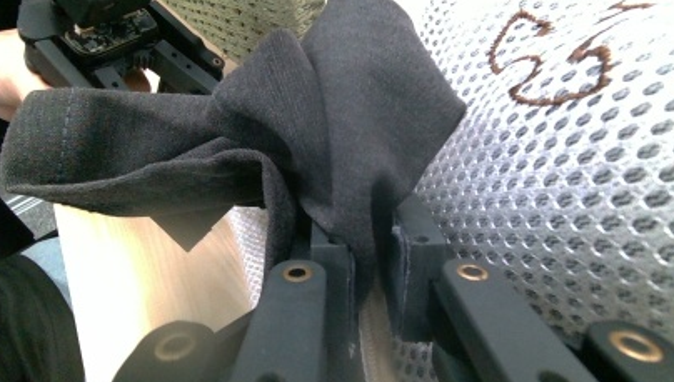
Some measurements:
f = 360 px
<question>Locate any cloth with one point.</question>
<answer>(311, 119)</answer>
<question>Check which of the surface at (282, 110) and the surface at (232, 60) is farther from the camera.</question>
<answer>I'd go with the surface at (232, 60).</answer>
